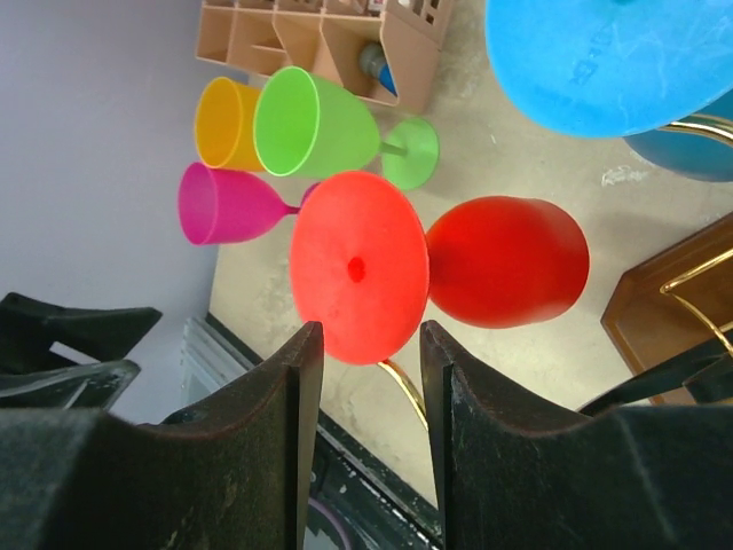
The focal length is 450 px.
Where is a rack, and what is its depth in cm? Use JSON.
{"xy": [255, 37], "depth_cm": 54.8}
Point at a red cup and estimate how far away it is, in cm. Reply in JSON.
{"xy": [510, 258], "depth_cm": 22.3}
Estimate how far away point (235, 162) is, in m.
0.41
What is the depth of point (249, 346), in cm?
70.0
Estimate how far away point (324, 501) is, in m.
0.59
